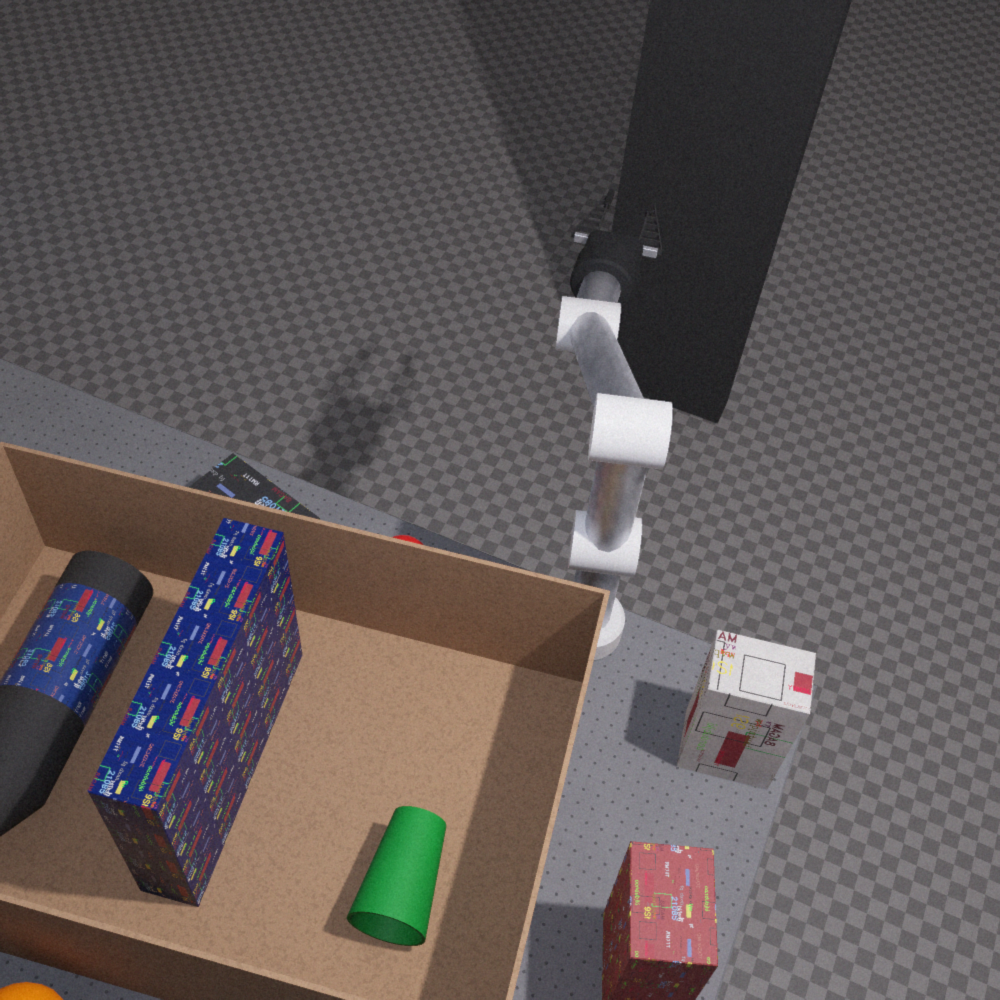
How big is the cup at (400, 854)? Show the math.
Real span ≈ 11.8 cm
Edge pixels: (383, 940), (410, 806)
Span in pixels = √((410 - 383)² + (940 - 806)²) = 137 px
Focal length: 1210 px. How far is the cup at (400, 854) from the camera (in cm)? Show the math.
Distance = focal length · real span / span in pixels = 1210 · 11.8 / 137 = 104.2 cm
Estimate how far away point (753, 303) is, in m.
2.296
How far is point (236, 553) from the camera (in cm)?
104.7
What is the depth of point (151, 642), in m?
1.231
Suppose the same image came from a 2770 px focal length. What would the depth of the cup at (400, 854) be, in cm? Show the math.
Distance = focal length · real span / span in pixels = 2770 · 11.8 / 137 = 238.6 cm
